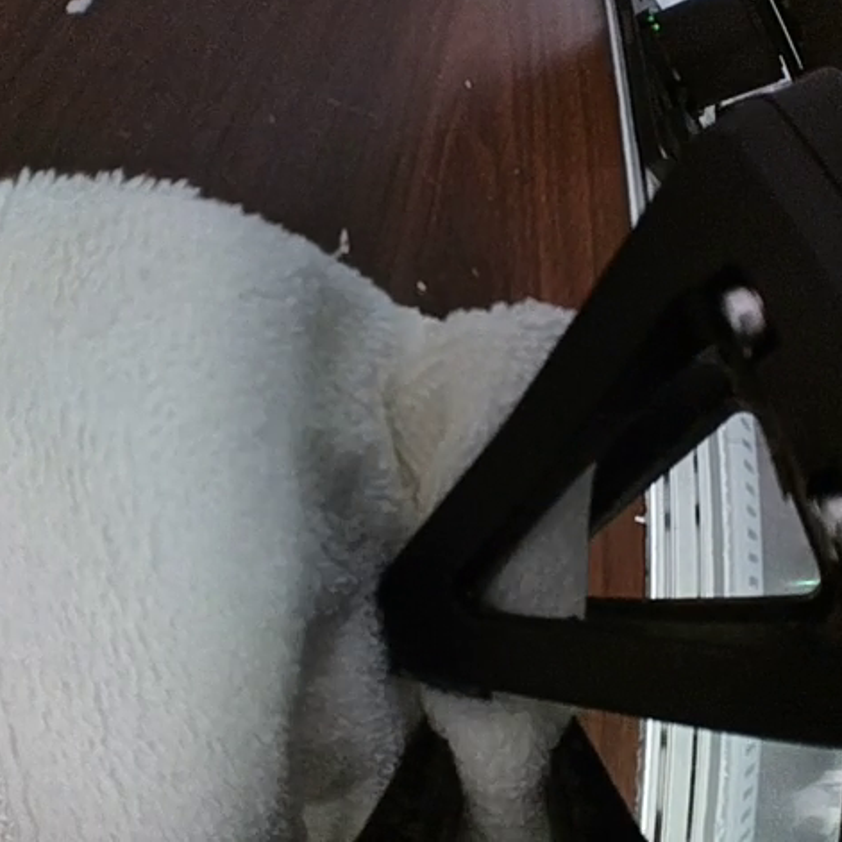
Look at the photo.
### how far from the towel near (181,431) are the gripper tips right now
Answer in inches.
2.8 inches away.

